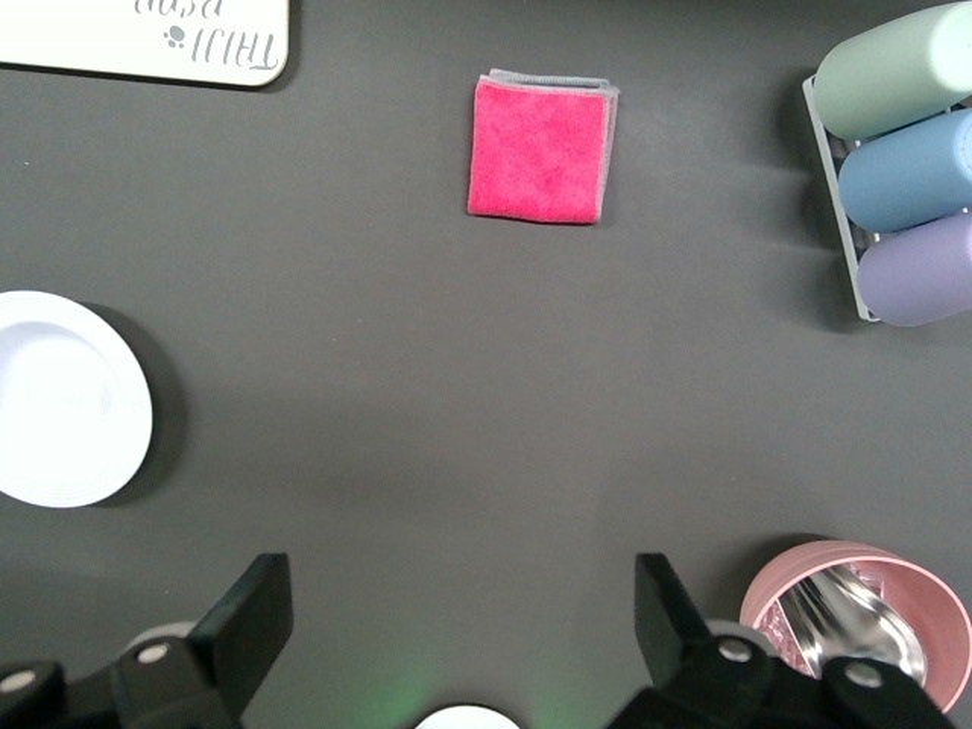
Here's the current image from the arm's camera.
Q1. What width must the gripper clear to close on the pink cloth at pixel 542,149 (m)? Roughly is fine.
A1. I'd say 0.12 m.

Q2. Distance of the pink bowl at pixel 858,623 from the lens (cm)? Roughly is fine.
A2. About 57 cm from the camera.

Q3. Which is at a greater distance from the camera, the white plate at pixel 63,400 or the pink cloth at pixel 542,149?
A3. The white plate is the more distant one.

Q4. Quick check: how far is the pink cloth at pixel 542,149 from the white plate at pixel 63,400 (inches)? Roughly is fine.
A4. The distance is about 22 in.

